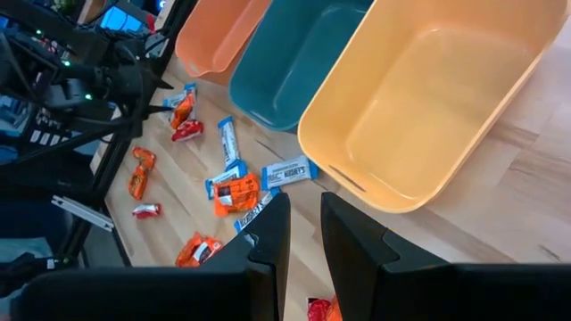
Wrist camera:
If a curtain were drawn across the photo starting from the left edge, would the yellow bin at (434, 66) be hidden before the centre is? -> no
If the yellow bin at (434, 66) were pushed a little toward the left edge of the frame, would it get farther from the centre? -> no
